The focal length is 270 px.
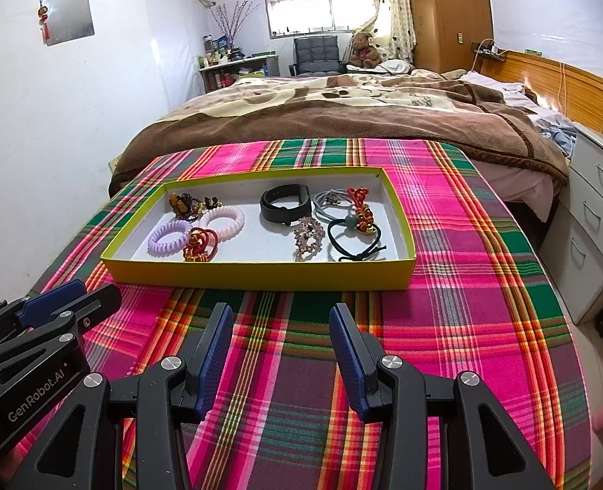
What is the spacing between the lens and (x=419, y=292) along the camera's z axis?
198 mm

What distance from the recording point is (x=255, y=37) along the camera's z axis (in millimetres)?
2309

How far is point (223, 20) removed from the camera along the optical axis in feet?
7.033

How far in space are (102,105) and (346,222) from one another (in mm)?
1810

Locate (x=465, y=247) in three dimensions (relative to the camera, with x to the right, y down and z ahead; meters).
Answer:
(0.158, 0.003, 0.228)

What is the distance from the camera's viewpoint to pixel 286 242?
25.5 cm

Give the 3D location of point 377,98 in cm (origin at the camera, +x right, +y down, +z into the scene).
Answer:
(31.8, -58.6, 95.5)

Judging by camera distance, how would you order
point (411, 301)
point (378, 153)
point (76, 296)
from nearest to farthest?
1. point (76, 296)
2. point (411, 301)
3. point (378, 153)

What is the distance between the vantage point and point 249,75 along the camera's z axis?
224.4 cm

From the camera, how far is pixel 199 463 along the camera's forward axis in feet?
0.364

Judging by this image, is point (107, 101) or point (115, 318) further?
point (107, 101)

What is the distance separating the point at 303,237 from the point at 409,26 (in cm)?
295.7

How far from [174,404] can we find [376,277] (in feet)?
0.526

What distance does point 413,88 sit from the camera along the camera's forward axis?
102.5cm

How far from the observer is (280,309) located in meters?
0.201

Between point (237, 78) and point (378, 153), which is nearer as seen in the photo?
point (378, 153)

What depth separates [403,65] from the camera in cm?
209.7

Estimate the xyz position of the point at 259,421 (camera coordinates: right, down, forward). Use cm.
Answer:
(-2.2, 10.5, 13.5)

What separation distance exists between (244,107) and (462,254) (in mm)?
944

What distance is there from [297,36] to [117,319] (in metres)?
3.128

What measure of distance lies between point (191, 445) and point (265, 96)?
116.5 centimetres

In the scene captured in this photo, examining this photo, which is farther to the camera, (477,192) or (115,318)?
(477,192)

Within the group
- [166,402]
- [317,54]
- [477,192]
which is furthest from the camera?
[317,54]
